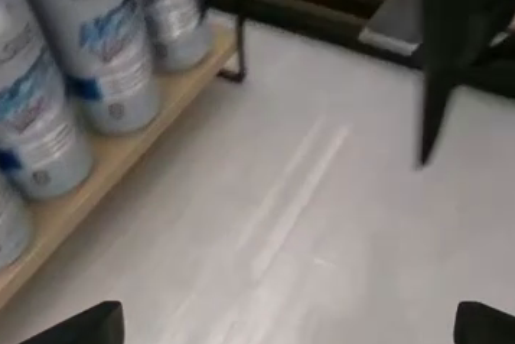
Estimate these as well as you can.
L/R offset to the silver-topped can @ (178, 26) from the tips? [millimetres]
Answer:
left by 54 millimetres
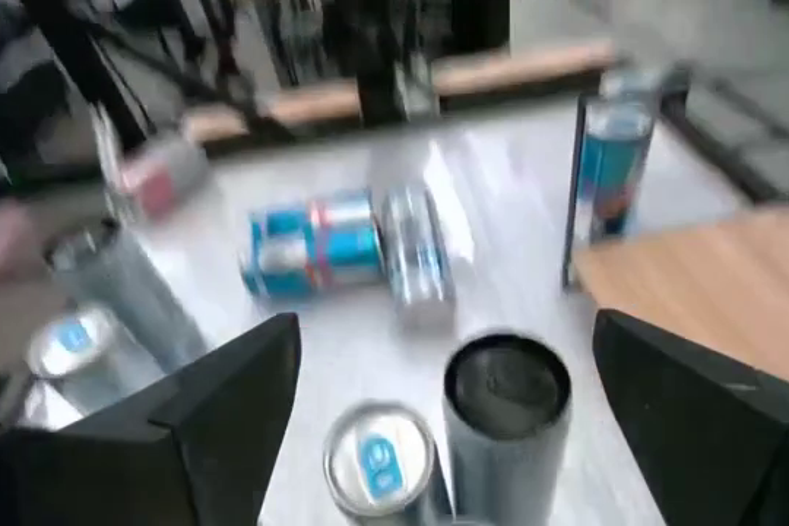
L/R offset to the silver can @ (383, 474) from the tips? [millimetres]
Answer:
left by 19 millimetres
